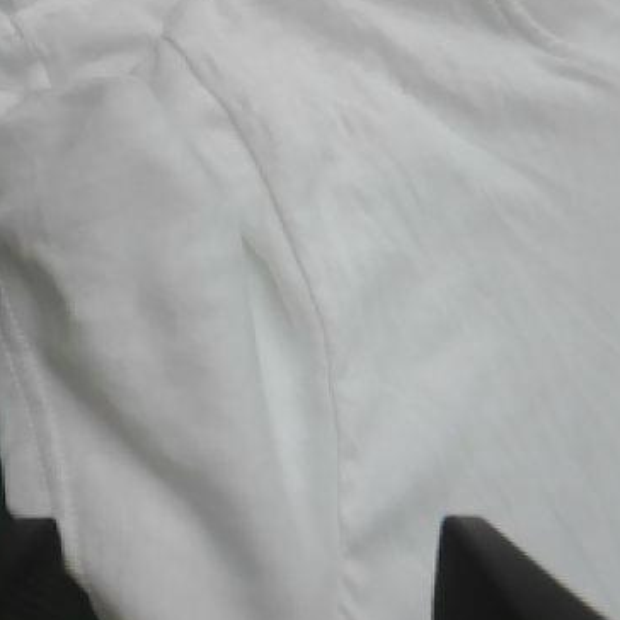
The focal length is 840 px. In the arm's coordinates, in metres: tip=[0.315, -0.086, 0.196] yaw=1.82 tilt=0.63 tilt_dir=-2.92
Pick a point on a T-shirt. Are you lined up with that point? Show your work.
T-shirt: at (336, 269)
Where the gripper would land, going straight down: (250, 580)
Error right in the image ≈ 0.026 m
Error up in the image ≈ 0.084 m
Image right, in the arm's axes = (cos(yaw), sin(yaw)) = (cos(1.82), sin(1.82)) = (-0.247, 0.969)
Image up, in the arm's axes = (-sin(yaw), cos(yaw)) = (-0.969, -0.247)
Move = error right × image right + error up × image up = 0.026 × (-0.247, 0.969) + 0.084 × (-0.969, -0.247) = (-0.088, 0.004) m
Target = tip + move = (0.315, -0.086) + (-0.088, 0.004) = (0.227, -0.082) m
Distance to move = √((-0.088)² + 0.004²) = 0.088 m
Lined up (within 0.02 m)? 0.088 ≥ 0.02, so no
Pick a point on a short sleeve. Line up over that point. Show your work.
Short sleeve: at (143, 312)
Where the gripper would land, going straight down: (250, 580)
Error right in the image ≈ -0.025 m
Error up in the image ≈ 0.066 m
Image right, in the arm's axes = (cos(yaw), sin(yaw)) = (cos(1.82), sin(1.82)) = (-0.247, 0.969)
Image up, in the arm's axes = (-sin(yaw), cos(yaw)) = (-0.969, -0.247)
Move = error right × image right + error up × image up = -0.025 × (-0.247, 0.969) + 0.066 × (-0.969, -0.247) = (-0.058, -0.041) m
Target = tip + move = (0.315, -0.086) + (-0.058, -0.041) = (0.257, -0.127) m
Distance to move = √((-0.058)² + (-0.041)²) = 0.071 m
Lined up already (within 0.02 m)? 0.071 ≥ 0.02, so no
